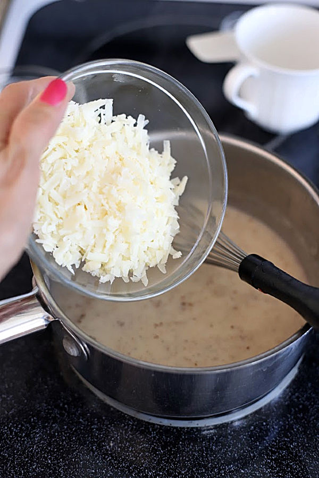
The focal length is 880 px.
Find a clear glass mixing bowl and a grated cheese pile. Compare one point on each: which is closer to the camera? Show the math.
Clear glass mixing bowl: at (187, 155), depth ~ 59.4 cm
Grated cheese pile: at (107, 195), depth ~ 51.2 cm
Comparison: 51.2 < 59.4
Answer: grated cheese pile
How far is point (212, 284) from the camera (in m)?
0.63
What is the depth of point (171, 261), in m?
0.55
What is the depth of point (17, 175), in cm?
44.1
